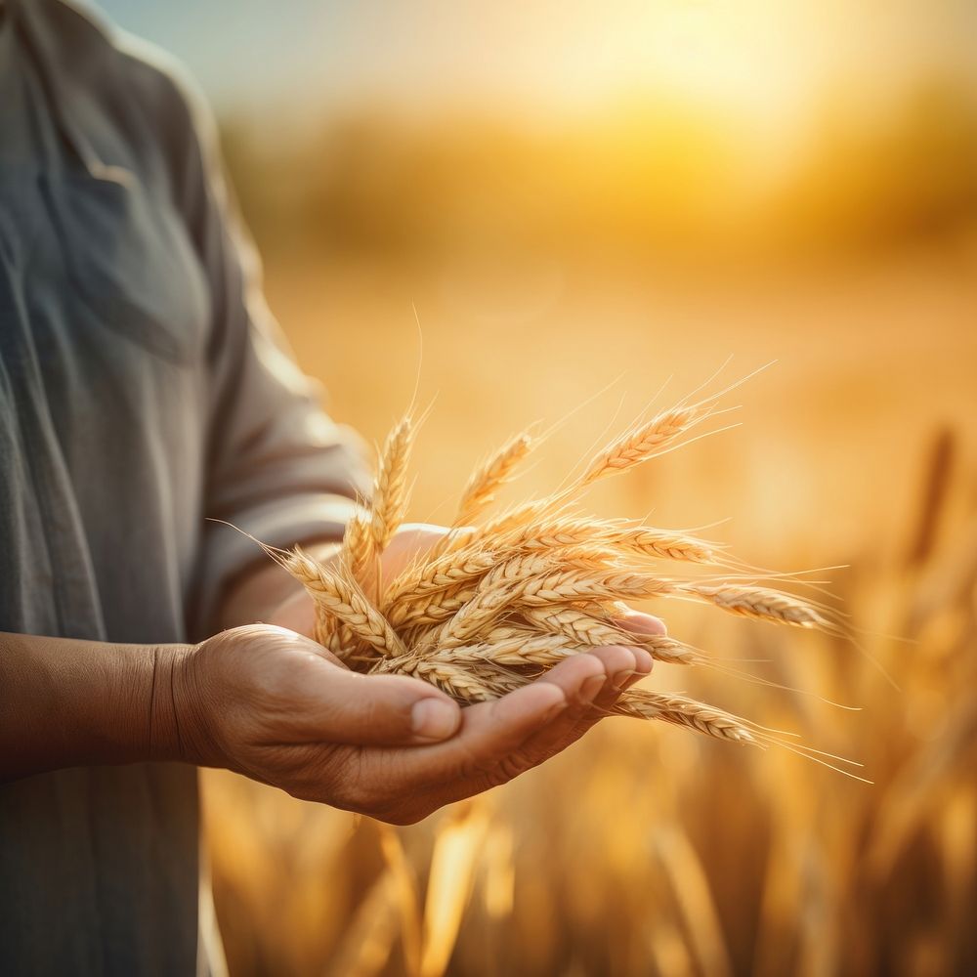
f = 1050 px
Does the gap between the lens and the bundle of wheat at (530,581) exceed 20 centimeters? yes
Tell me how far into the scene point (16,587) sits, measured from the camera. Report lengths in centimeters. 46.5 centimeters.
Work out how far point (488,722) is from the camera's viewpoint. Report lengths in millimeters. It's roughly 397 millimeters from the lens.
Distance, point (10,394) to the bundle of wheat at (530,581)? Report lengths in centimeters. Close to 24.8 centimeters.
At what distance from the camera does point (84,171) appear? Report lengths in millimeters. Point (84,171) sits about 545 millimeters away.
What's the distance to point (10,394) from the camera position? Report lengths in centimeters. Roughly 46.6 centimeters from the viewpoint.
